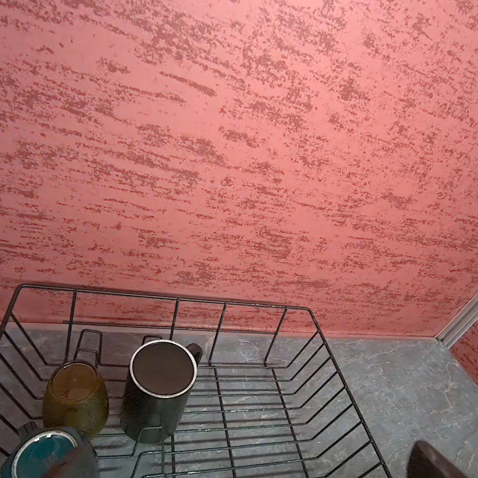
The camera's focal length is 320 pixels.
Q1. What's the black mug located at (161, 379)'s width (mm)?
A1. I'd say 72 millimeters.

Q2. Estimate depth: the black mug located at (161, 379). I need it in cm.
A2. Looks like 36.8 centimeters.

